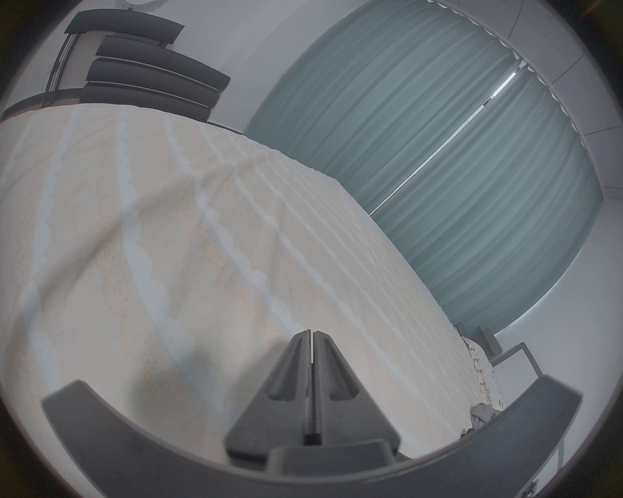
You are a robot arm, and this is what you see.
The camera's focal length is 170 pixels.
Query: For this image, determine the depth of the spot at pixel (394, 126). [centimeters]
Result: 102.2 cm.
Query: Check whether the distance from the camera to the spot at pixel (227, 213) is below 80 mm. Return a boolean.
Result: False
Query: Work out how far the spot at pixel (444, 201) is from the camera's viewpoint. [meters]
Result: 1.007 m.
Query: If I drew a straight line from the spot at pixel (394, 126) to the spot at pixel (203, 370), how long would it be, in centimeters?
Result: 154.3 cm.
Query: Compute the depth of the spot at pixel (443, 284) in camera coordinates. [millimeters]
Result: 1126 mm.
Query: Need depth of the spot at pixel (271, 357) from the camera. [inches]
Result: 3.8 in.
